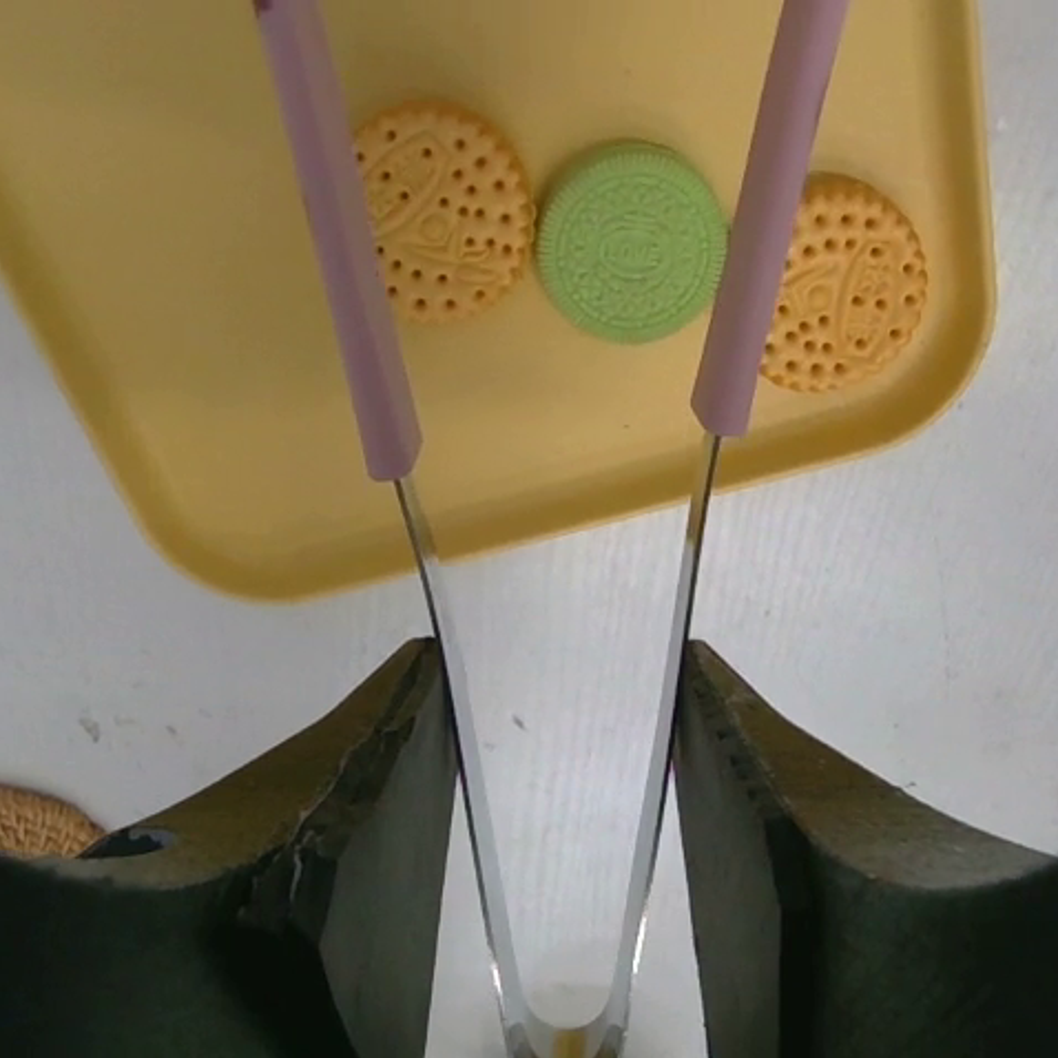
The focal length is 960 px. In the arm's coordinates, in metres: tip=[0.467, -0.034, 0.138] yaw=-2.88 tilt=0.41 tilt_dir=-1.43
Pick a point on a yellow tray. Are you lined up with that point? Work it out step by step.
Yellow tray: at (89, 105)
Where the gripper would land: (549, 409)
Gap right in the image ≈ -0.104 m
Gap up in the image ≈ 0.073 m
Image right, in the arm's axes = (cos(yaw), sin(yaw)) = (cos(-2.88), sin(-2.88)) = (-0.966, -0.259)
Image up, in the arm's axes = (-sin(yaw), cos(yaw)) = (0.259, -0.966)
Move = gap right * image right + gap up * image up = -0.104 * (-0.966, -0.259) + 0.073 * (0.259, -0.966) = (0.119, -0.044) m
Goal = tip + move = (0.467, -0.034) + (0.119, -0.044) = (0.586, -0.078) m
Distance to move = sqrt(0.119^2 + (-0.044)^2) = 0.127 m
Lined up (within 0.02 m)? 0.127 >= 0.02, so no
